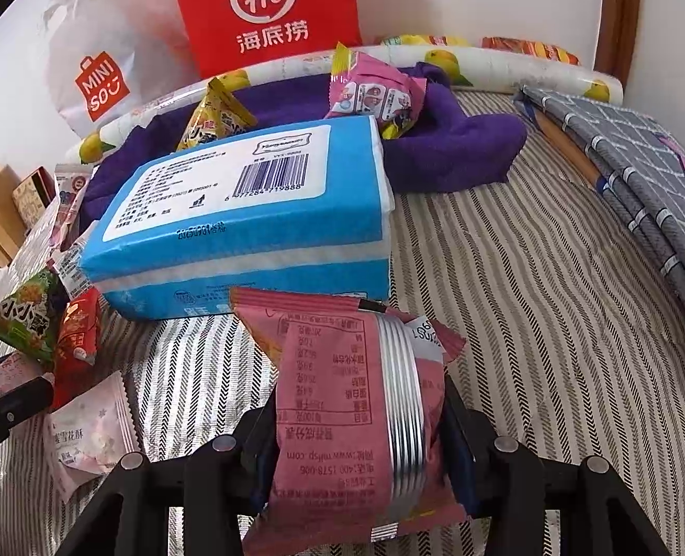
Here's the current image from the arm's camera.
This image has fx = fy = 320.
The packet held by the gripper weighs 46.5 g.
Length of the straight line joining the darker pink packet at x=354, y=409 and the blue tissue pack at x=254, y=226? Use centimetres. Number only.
7.5
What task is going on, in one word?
Grasping
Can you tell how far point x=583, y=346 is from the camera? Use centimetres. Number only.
12.1
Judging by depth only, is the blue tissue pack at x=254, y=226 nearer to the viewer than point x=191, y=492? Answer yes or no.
No.
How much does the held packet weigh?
The held packet weighs 46.5 g.
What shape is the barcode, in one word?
Rectangular
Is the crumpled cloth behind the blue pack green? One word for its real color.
Purple
